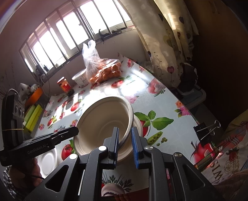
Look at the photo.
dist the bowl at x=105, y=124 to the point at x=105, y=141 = 11.3 cm
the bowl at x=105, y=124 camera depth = 20.4 cm
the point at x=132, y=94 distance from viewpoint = 33.2 cm
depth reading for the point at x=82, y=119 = 19.2 cm
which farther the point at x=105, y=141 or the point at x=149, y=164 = The point at x=105, y=141
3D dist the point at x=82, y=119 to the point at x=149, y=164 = 17.0 cm
